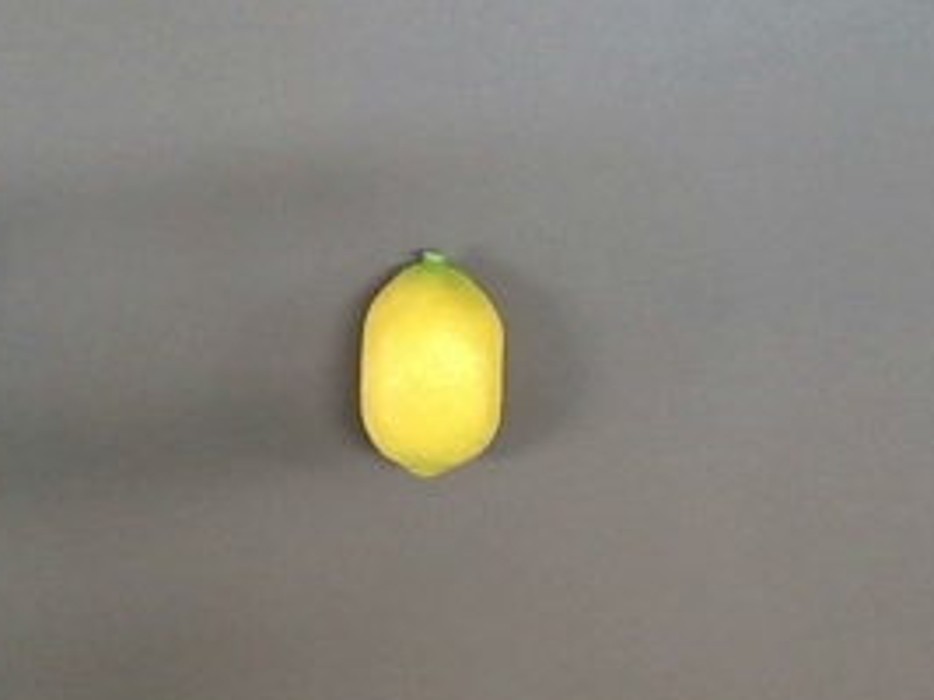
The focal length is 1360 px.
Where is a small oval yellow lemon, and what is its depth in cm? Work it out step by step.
Pixel: (428, 323)
Opposite edges: (432, 253), (432, 474)
Span in pixels = 474 - 253 = 221 px
Actual span: about 9.0 cm
Distance = focal length * actual span / span in pixels = 1360 * 9.0 / 221 = 55.4 cm
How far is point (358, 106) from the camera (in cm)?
57.9
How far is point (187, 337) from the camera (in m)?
0.599
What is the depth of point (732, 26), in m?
0.571
